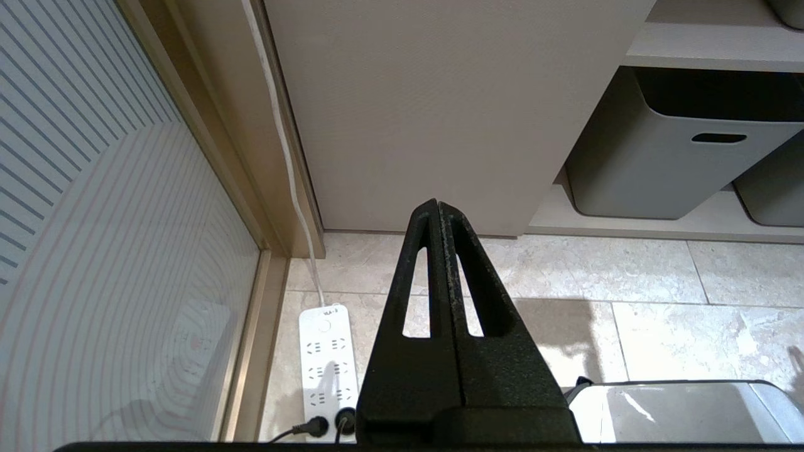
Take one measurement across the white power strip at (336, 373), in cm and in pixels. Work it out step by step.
True span ≈ 9.1 cm
Endpoints: (302, 376), (356, 372)
Span in the image = √((356 - 302)² + (376 - 372)²) = 54 px
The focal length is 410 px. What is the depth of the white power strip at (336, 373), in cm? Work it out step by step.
Distance from the camera = focal length × true span / span in the image = 410 × 9.1 / 54 = 69.1 cm
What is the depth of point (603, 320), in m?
0.78
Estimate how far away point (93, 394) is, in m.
0.32
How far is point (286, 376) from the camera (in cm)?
72.1
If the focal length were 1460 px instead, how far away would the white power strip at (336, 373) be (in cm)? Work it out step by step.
Distance from the camera = focal length × true span / span in the image = 1460 × 9.1 / 54 = 246.0 cm
